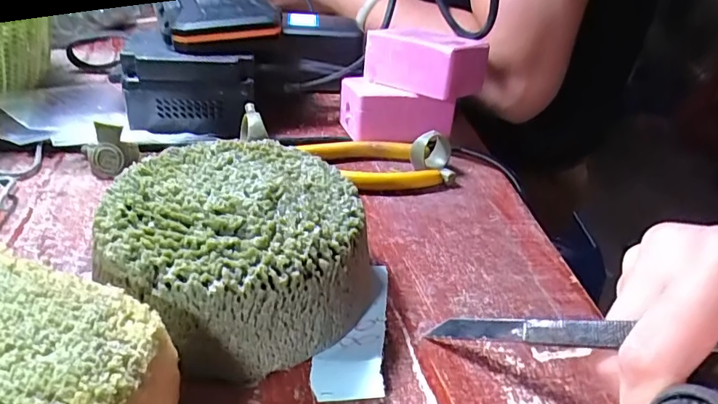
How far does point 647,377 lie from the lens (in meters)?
0.142

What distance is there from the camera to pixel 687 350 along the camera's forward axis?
0.461ft

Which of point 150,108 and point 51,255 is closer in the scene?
point 51,255

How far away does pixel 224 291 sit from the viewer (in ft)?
0.522

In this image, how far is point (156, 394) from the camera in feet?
0.468

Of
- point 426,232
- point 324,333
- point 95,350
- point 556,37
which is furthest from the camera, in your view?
point 556,37

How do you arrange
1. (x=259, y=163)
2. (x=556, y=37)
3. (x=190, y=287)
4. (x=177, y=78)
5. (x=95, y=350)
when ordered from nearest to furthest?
(x=95, y=350) < (x=190, y=287) < (x=259, y=163) < (x=177, y=78) < (x=556, y=37)

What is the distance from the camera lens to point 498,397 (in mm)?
180

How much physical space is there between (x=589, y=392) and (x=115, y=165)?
0.254 m

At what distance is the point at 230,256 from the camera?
167 mm

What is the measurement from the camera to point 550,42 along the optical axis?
380 millimetres

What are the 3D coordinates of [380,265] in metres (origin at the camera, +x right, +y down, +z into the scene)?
(0.010, 0.030, 0.236)

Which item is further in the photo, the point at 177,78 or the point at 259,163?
the point at 177,78

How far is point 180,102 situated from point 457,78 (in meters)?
0.173

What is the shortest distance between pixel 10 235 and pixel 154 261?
11.8 cm

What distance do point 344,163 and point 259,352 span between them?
164 mm

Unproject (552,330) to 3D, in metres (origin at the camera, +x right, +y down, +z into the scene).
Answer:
(0.067, 0.045, 0.173)

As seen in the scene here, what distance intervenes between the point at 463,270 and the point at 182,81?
0.200m

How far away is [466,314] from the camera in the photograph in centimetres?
21.5

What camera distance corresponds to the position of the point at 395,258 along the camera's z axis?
0.242 metres

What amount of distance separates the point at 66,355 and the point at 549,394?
15.8 cm

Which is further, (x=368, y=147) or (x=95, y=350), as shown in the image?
(x=368, y=147)

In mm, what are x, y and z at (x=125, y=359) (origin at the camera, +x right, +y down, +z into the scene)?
(-63, 42, 134)
